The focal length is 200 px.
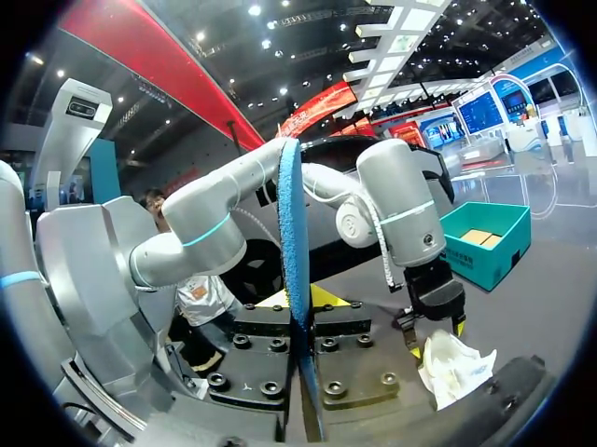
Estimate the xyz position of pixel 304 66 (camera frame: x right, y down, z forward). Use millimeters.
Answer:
(50, -4472, 4762)

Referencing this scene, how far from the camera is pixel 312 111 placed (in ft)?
19.50

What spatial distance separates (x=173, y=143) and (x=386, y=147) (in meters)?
7.46

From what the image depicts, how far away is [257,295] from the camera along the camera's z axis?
2.83m

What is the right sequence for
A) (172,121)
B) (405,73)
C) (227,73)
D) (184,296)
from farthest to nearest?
(405,73), (172,121), (227,73), (184,296)

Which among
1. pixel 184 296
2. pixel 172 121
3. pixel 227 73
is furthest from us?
pixel 172 121

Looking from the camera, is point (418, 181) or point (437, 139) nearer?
point (418, 181)

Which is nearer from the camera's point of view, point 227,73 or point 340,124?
point 227,73

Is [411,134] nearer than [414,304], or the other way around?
[414,304]

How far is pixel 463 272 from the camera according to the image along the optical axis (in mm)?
466

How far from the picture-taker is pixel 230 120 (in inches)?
217.19

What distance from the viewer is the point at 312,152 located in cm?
262.2

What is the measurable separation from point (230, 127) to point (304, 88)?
2.77 metres

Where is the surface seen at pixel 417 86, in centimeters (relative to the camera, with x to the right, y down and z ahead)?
(462.3, -519.6, 574.8)

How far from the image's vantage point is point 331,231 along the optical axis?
2724 mm

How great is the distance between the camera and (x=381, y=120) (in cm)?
652.3

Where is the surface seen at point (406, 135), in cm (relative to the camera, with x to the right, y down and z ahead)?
(372.1, -285.5, 603.7)

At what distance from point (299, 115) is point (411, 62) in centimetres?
490.9

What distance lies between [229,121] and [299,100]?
2.53 m

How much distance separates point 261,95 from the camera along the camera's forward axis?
5388 millimetres

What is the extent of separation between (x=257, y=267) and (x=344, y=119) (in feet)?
19.35

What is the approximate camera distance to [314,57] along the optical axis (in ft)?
14.74

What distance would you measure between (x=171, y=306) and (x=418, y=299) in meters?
0.59
